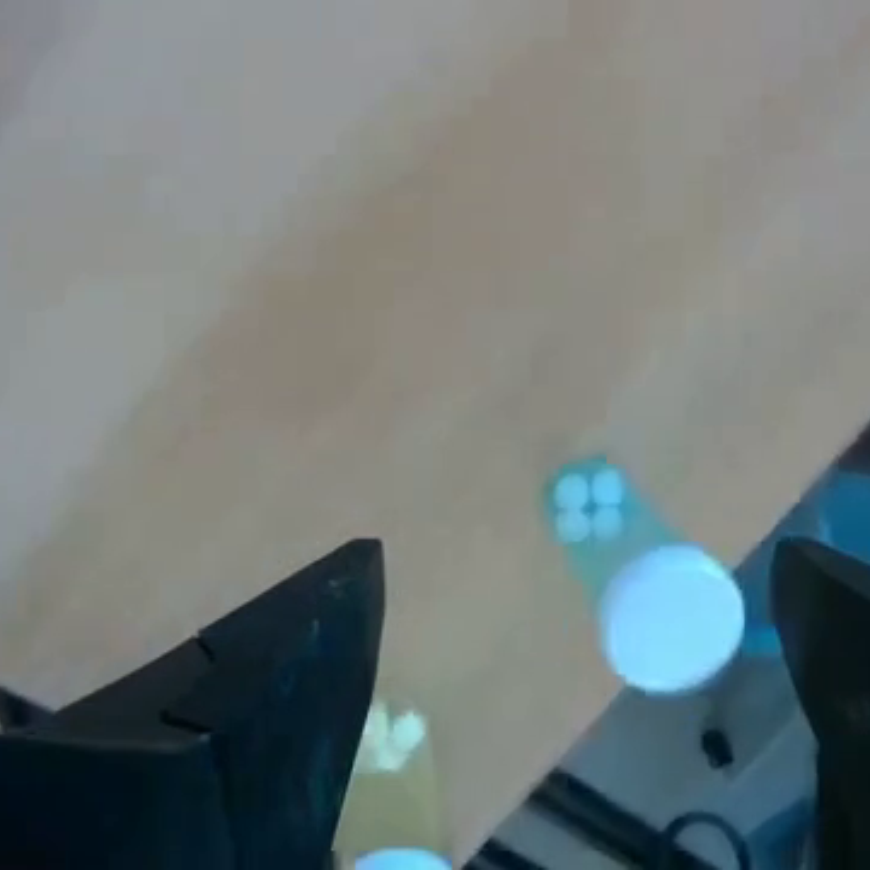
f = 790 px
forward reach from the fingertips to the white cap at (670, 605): 27 mm
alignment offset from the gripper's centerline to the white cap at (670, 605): Right 21 mm, down 21 mm
